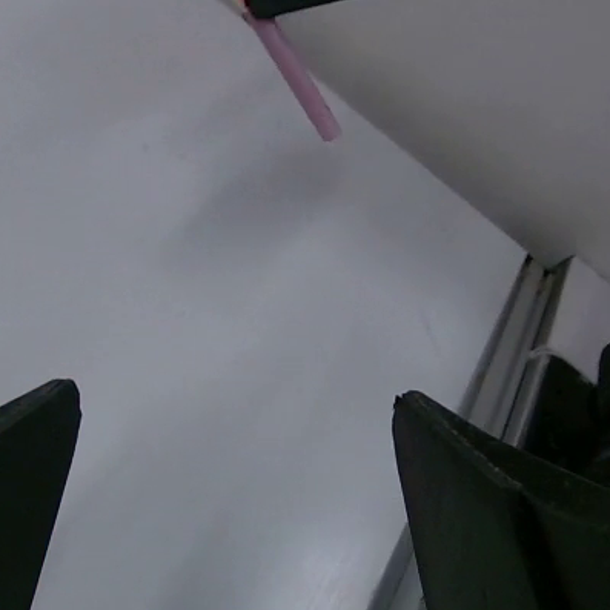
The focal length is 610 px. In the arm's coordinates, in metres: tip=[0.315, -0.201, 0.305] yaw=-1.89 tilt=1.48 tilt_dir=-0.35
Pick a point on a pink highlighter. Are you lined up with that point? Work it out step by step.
Pink highlighter: at (278, 48)
Spot straight below the gripper: (73, 599)
Gap right in the image ≈ 0.026 m
Gap up in the image ≈ 0.212 m
Image right, in the arm's axes = (cos(yaw), sin(yaw)) = (cos(-1.89), sin(-1.89)) = (-0.314, -0.949)
Image up, in the arm's axes = (-sin(yaw), cos(yaw)) = (0.949, -0.314)
Move = gap right × image right + gap up × image up = 0.026 × (-0.314, -0.949) + 0.212 × (0.949, -0.314) = (0.193, -0.091) m
Target = tip + move = (0.315, -0.201) + (0.193, -0.091) = (0.508, -0.292) m
Distance to move = √(0.193² + (-0.091)²) = 0.213 m
Lined up (within 0.02 m)? 0.213 ≥ 0.02, so no
